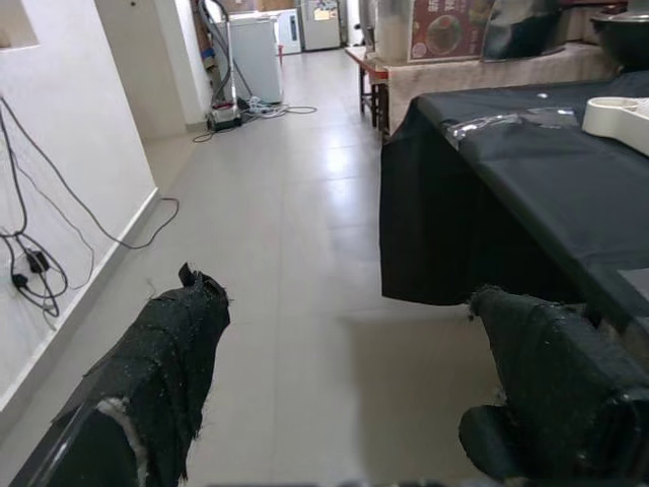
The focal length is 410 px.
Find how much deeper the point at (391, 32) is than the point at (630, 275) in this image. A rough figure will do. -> 30 in
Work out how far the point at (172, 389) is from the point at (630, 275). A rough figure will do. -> 12 in
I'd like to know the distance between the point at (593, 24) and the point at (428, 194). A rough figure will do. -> 20 in
